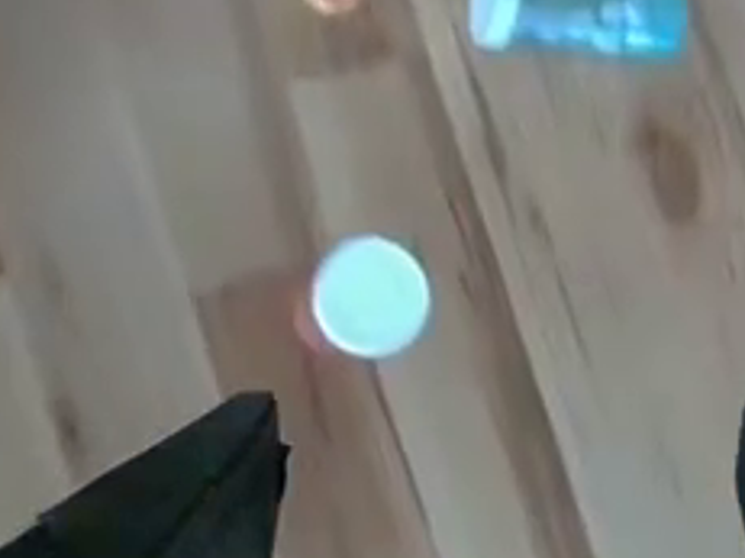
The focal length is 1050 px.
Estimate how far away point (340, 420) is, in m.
0.293
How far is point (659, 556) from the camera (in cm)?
31.0
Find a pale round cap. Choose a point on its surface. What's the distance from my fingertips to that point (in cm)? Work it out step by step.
Where the fingertips would meet: pixel (532, 448), depth ≈ 11.0 cm
Pale round cap: pixel (375, 298), depth ≈ 23.9 cm
Forward = object depth - fingertip depth = 23.9 - 11.0 = 12.9 cm
Right of the fingertips ≈ -2.4 cm
Down from the fingertips ≈ -1.2 cm
Distance = sqrt(forward^2 + right^2 + down^2) = sqrt(12.9^2 + (-2.4)^2 + (-1.2)^2) = 13.2 cm
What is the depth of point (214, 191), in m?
0.292
